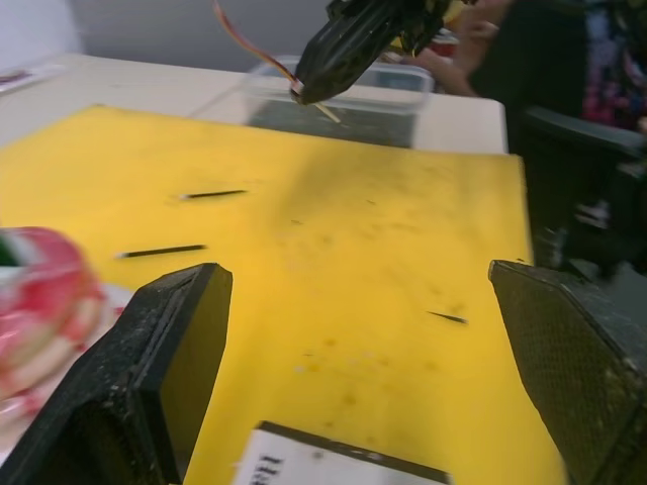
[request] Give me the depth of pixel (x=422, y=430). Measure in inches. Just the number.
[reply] 7
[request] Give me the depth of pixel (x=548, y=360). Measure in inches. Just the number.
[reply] 3
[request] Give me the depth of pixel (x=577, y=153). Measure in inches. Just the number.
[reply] 34
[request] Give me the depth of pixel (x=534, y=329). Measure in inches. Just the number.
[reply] 3
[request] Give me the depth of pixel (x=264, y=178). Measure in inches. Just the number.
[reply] 14
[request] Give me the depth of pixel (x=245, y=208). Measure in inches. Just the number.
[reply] 13
